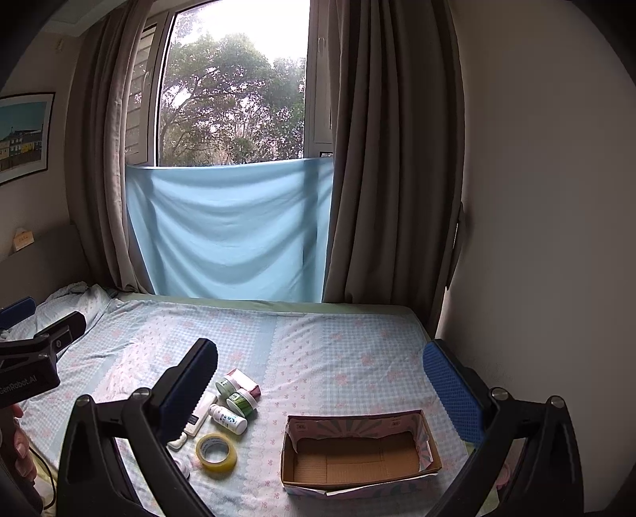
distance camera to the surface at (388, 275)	1.058 m
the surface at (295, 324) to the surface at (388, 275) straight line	0.461 m
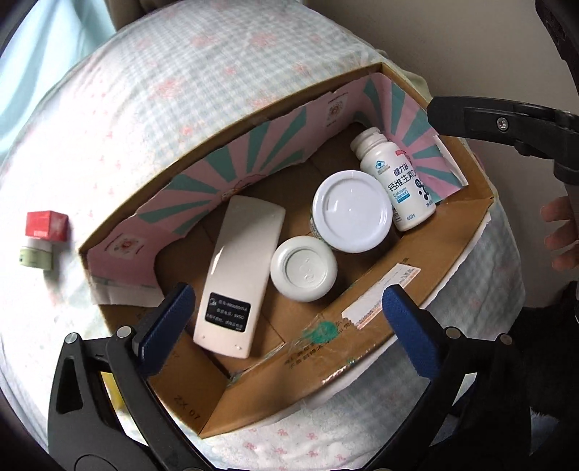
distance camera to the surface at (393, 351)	0.198 m
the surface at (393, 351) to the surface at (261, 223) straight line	0.202 m
